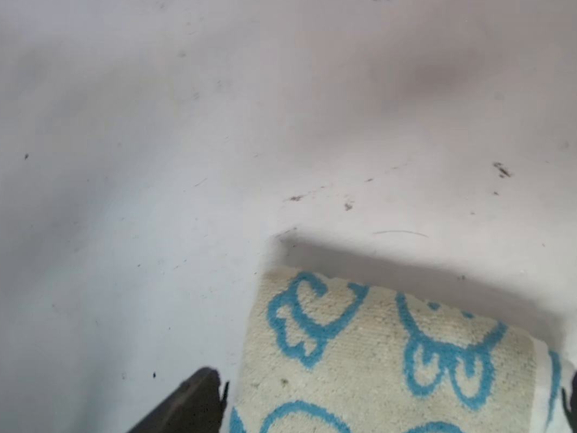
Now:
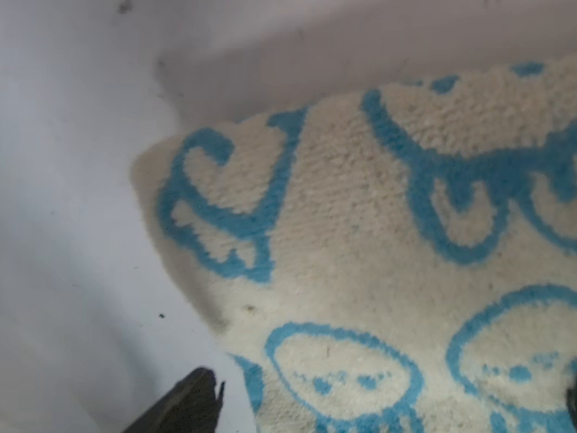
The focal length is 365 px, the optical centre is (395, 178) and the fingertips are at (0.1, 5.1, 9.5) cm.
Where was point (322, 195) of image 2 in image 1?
[366, 332]
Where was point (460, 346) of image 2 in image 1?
out of view
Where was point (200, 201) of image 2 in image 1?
[299, 309]
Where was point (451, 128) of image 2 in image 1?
[432, 326]
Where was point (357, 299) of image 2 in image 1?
[353, 396]
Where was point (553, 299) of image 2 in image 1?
out of view
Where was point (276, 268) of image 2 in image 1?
[321, 360]
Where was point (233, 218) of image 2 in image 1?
[312, 325]
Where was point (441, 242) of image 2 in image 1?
[410, 377]
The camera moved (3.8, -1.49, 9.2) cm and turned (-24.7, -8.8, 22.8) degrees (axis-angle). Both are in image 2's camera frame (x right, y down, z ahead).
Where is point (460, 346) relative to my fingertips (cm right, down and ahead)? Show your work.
In image 1: out of view, so can't triangulate
Estimated depth: about 9.3 cm
Right of the camera: about 1.7 cm
Down from the camera: about 4.0 cm
Offset = (right, down, depth) - fingertips = (1.7, 4.0, 9.3) - (0.1, 5.1, 9.5) = (1.6, -1.1, -0.2) cm
Between the fingers? maybe
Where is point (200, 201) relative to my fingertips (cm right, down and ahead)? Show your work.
In image 1: (299, 309)
Lens distortion: small
Corrected for the turn = (299, 309) rotated by (24.7, 8.8, -22.8) degrees = (384, 163)
Parallax in x = 384 - 200 = 184 px
Pixels from centre = 384 - 395 = -11 px
Depth = (focal length * move right - pixels from centre * move ahead) / parallax = (365 * 3.8 - (-11) * 9.2) / 184 = (1387 - (-101.2)) / 184 = 1488.2 / 184 = 8.1 cm
Right of the camera = (x - centre x) * depth / focal length = (200 - 395) * 8.1 / 365 = -4.3 cm
Down from the camera = (y - centre y) * depth / focal length = (201 - 178) * 8.1 / 365 = 0.5 cm
Offset = (right, down, depth) - fingertips = (-4.3, 0.5, 8.1) - (0.1, 5.1, 9.5) = (-4.4, -4.6, -1.4) cm
Between the fingers? no
